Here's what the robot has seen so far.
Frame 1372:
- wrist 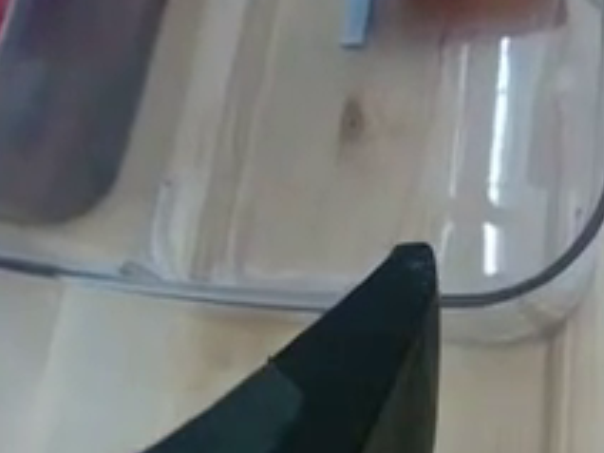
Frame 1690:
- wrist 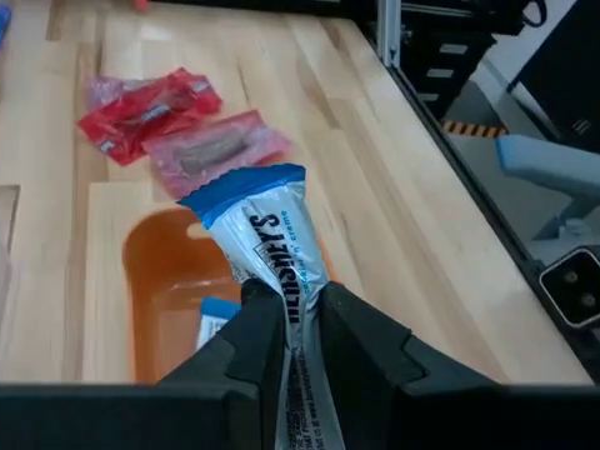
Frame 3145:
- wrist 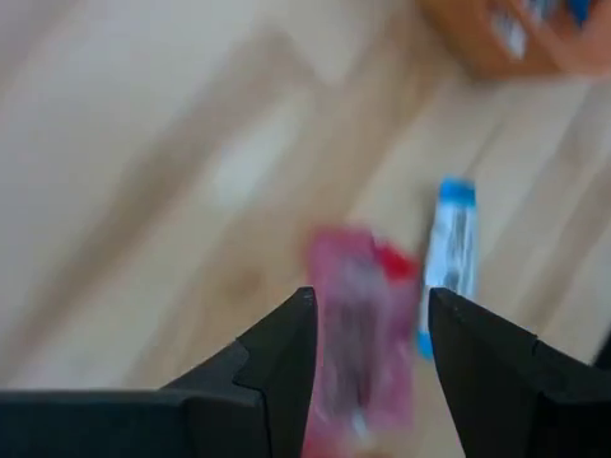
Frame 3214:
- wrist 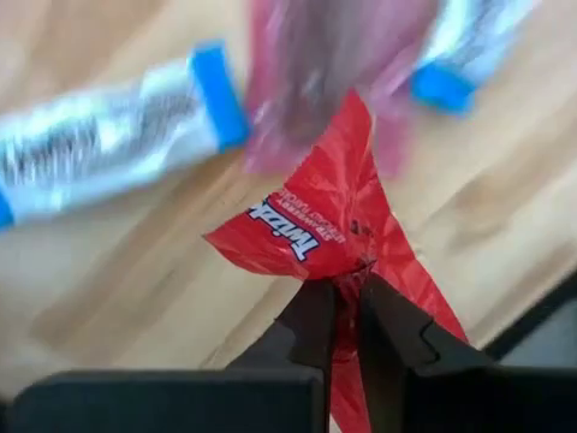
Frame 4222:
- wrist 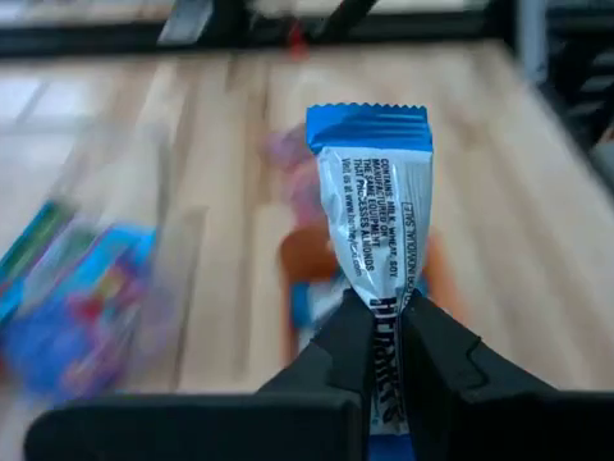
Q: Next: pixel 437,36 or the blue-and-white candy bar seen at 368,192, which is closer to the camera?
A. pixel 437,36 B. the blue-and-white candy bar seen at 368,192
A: B
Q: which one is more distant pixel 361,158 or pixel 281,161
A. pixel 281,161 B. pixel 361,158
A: A
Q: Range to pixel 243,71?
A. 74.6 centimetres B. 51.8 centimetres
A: B
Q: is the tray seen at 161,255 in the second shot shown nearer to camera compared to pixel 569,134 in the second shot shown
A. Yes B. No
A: A
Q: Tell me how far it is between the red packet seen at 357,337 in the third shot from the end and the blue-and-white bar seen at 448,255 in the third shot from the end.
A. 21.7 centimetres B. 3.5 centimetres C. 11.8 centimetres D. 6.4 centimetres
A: D
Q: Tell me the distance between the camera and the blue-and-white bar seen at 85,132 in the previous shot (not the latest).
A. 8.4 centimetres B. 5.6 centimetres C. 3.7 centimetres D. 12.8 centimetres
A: D
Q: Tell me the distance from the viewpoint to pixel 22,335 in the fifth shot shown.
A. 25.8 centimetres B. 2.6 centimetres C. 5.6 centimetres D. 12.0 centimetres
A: A
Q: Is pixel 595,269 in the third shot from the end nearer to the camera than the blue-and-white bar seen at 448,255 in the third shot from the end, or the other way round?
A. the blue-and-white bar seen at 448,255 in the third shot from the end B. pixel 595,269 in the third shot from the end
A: A
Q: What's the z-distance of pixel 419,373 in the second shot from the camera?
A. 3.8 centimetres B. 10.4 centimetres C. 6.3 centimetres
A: C
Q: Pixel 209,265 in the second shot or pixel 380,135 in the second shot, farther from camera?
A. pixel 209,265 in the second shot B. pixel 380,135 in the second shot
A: B
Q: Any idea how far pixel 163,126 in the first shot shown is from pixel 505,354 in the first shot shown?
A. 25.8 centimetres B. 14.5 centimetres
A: B
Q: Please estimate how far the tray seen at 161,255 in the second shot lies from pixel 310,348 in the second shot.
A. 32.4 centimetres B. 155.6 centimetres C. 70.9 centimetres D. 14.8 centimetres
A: D
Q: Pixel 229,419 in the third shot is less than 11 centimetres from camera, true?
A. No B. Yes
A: B
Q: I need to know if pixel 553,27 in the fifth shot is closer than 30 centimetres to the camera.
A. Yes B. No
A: B
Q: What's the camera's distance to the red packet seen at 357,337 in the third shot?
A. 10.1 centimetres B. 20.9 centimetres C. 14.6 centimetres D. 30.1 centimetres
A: B
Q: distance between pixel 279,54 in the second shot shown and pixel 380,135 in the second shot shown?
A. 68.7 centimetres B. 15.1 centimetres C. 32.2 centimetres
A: B
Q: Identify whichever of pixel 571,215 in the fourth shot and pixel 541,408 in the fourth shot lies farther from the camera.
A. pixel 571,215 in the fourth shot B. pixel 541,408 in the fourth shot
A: A
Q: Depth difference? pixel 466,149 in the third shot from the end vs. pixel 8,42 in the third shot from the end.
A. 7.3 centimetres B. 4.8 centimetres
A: A
